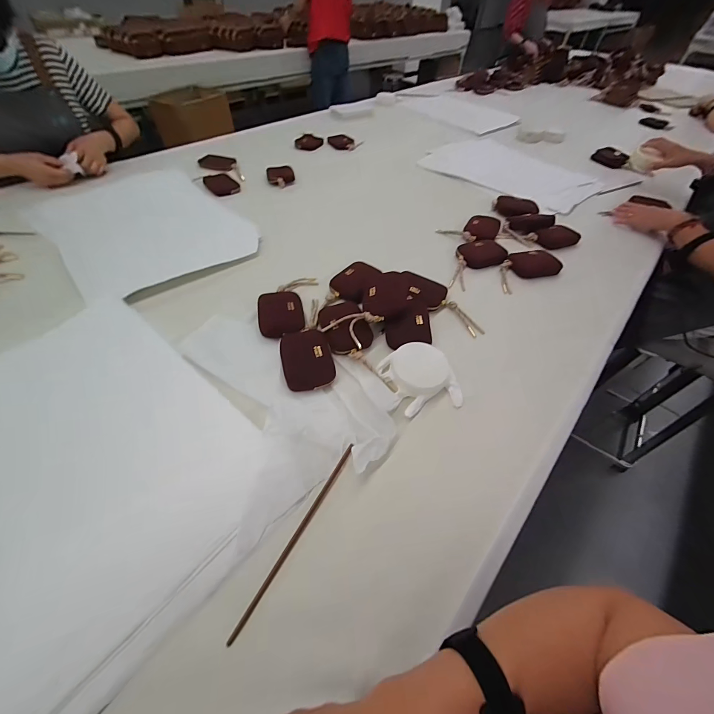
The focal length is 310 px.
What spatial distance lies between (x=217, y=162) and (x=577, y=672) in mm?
1354

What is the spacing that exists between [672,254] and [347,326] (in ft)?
3.14

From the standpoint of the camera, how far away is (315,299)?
25.81 inches

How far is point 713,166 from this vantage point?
3.327 ft

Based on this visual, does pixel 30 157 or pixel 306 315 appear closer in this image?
pixel 306 315

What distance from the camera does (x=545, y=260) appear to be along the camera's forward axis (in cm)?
74.8

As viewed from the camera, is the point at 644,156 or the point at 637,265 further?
the point at 644,156

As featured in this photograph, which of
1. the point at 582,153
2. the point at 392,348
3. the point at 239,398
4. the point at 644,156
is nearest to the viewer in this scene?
the point at 239,398

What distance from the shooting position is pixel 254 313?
59.2cm

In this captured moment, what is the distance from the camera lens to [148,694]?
0.989 feet

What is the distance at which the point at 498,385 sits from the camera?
21.19 inches

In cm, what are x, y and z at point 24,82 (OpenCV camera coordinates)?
(-87.3, -71.9, 82.6)

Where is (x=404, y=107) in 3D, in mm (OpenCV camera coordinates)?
(239, -1243, 1568)

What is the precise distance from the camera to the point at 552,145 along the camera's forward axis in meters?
1.42

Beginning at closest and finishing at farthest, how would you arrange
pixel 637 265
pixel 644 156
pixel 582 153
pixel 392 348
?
pixel 392 348 → pixel 637 265 → pixel 644 156 → pixel 582 153

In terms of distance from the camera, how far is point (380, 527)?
397 millimetres

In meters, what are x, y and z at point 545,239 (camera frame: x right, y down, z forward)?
(0.500, -0.311, 0.833)

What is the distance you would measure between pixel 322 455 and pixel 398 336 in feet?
0.84

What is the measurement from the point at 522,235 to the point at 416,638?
881mm

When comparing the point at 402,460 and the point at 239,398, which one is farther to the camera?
the point at 239,398

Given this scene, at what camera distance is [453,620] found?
0.35 metres

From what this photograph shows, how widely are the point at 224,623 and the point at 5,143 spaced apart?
1278mm

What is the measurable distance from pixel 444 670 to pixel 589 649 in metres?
0.11
